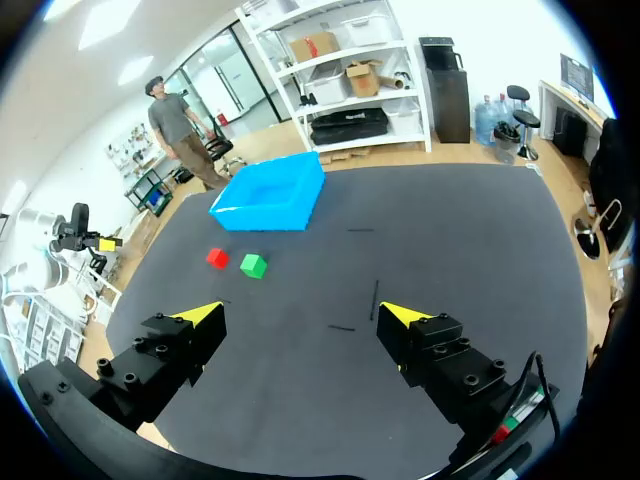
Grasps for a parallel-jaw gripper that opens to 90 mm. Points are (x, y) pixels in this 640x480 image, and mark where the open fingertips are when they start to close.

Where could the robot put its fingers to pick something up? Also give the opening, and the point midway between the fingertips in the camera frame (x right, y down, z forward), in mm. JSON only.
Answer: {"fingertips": [[244, 278], [269, 258]], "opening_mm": 58, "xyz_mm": [-92, 63, 365]}

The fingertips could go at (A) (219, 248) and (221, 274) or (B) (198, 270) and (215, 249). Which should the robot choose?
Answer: A

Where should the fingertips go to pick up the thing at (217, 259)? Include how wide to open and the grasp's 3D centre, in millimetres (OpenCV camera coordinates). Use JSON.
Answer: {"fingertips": [[209, 270], [226, 248]], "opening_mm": 62, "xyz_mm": [-196, 57, 425]}

